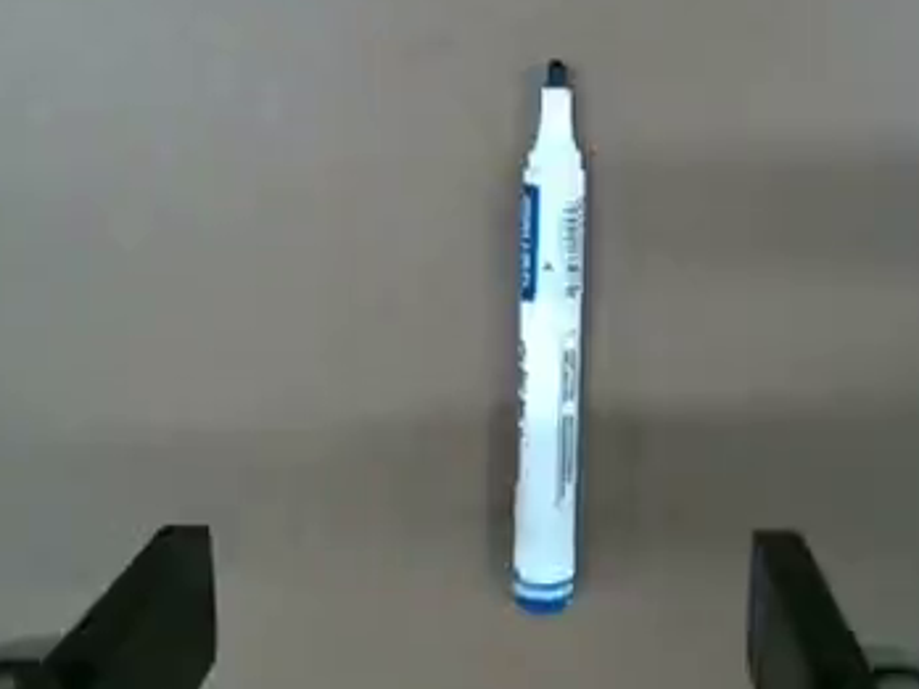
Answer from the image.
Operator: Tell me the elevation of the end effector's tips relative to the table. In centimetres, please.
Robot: 10.6
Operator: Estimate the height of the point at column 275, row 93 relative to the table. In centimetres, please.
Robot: 0.0
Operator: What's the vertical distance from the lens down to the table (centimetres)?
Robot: 25.7
